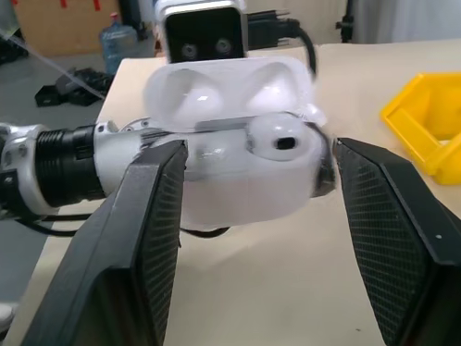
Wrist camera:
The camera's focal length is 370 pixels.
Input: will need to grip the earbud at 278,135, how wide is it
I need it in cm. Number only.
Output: 2.3
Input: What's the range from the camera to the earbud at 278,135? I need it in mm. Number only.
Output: 136
